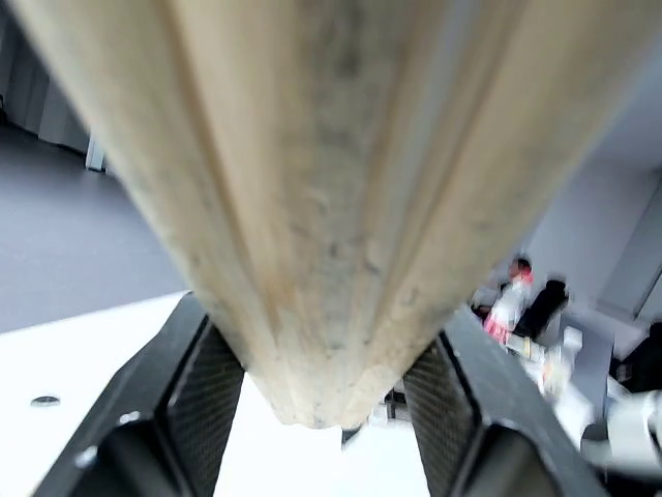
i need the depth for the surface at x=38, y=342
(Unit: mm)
434 mm
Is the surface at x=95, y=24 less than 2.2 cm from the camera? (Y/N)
N
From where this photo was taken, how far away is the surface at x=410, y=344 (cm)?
6.5 cm
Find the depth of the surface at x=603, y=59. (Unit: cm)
3.3 cm
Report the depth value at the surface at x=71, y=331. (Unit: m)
0.476 m
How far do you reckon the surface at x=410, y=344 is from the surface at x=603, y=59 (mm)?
52 mm
